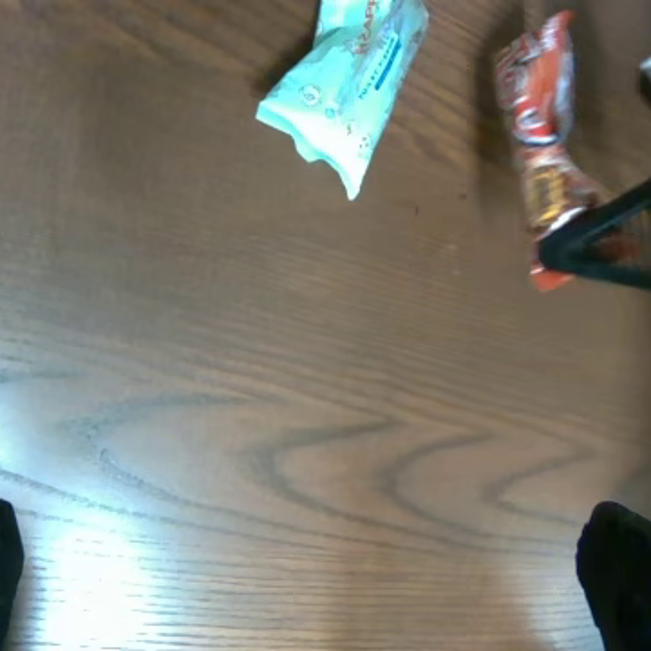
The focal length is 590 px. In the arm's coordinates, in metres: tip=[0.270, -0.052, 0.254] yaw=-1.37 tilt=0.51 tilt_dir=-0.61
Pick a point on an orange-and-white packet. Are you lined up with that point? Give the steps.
Orange-and-white packet: pixel (536, 62)
Spot straight below the gripper: (119, 335)
Gap right in the image: about 0.250 m
Gap up in the image: about 0.171 m
Image right, in the arm's axes = (cos(yaw), sin(yaw)) = (cos(-1.37), sin(-1.37)) = (0.199, -0.980)
Image up, in the arm's axes = (-sin(yaw), cos(yaw)) = (0.980, 0.199)
Move = gap right * image right + gap up * image up = 0.250 * (0.199, -0.980) + 0.171 * (0.980, 0.199) = (0.217, -0.211) m
Goal = tip + move = (0.270, -0.052) + (0.217, -0.211) = (0.487, -0.263) m
Distance to move = sqrt(0.217^2 + (-0.211)^2) = 0.303 m
Lined up (within 0.02 m)? 0.303 >= 0.02, so no
